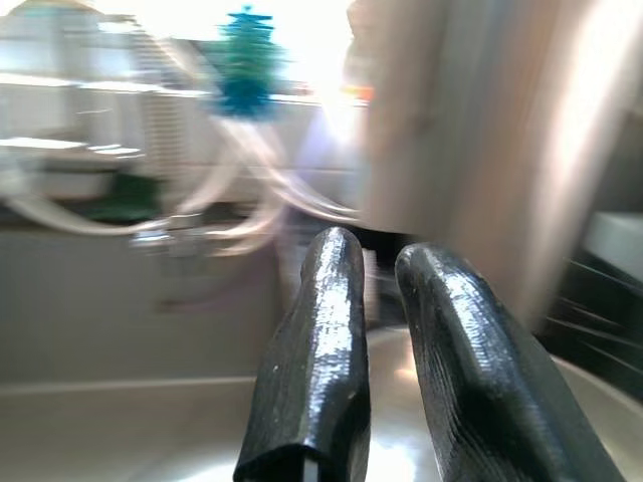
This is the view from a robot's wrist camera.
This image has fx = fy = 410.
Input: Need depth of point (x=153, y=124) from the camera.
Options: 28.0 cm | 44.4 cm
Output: 44.4 cm
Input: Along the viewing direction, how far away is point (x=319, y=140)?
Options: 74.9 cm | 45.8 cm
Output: 45.8 cm
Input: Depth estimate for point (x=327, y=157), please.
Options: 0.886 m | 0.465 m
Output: 0.465 m
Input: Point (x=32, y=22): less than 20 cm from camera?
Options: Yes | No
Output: No
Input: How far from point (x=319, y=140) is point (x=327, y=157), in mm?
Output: 21 mm.
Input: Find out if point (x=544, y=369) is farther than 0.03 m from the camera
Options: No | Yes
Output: Yes
